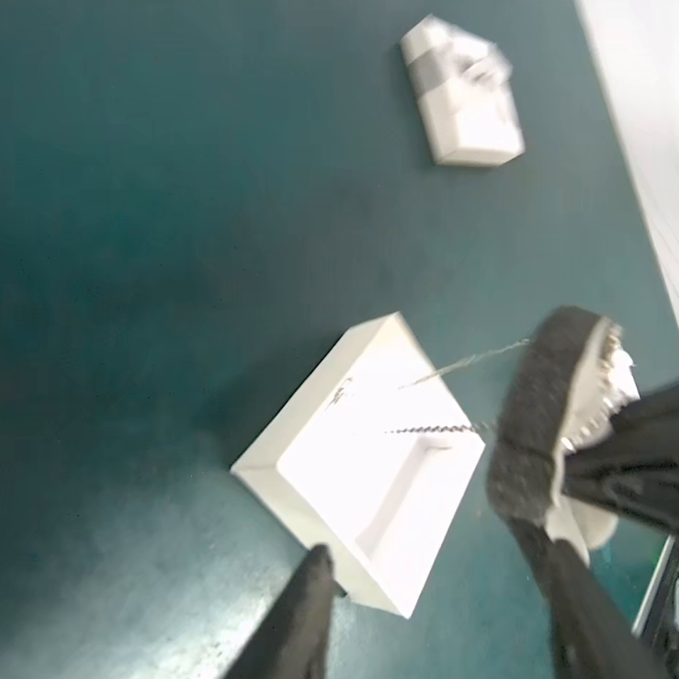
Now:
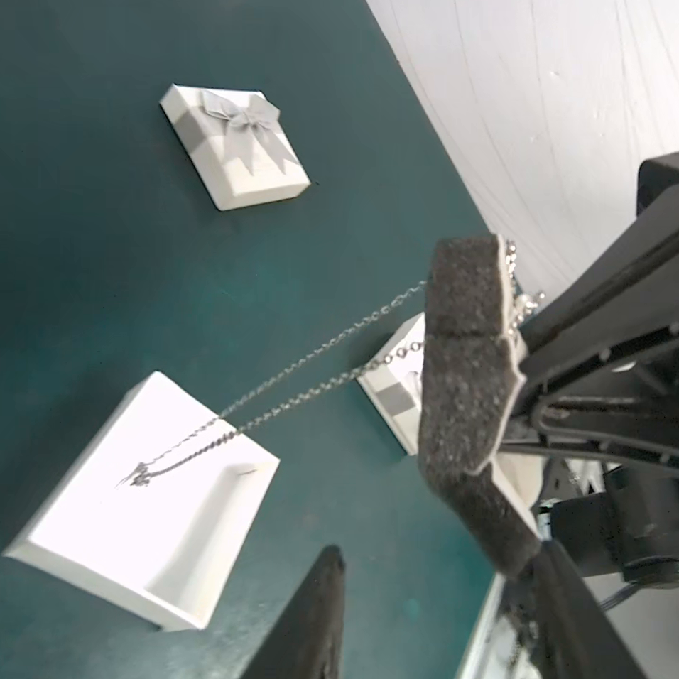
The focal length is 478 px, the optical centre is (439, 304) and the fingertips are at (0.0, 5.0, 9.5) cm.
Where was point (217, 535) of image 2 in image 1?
[403, 508]
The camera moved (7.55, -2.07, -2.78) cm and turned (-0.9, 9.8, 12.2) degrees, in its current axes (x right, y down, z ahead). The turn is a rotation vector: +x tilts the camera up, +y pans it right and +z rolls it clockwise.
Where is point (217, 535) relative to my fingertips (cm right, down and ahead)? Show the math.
In image 1: (403, 508)
Lens distortion: small
Corrected for the turn = (403, 508) rotated by (0.9, -9.8, -12.2) degrees = (364, 515)
Parallax in x = 364 - 217 = 147 px
Pixels from centre = 364 - 439 = -75 px
Depth = (focal length * move right - pixels from centre * move ahead) / parallax = (478 * 7.55 - (-75) * (-2.78)) / 147 = (3608.9 - 208.5) / 147 = 3400.4 / 147 = 23.1 cm
Right of the camera ≈ -10.7 cm
Down from the camera ≈ 10.5 cm
Offset = (right, down, depth) - fingertips = (-10.7, 10.5, 23.1) - (0.0, 5.0, 9.5) = (-10.7, 5.5, 13.6) cm
Would the fingertips close on that exact spot? no
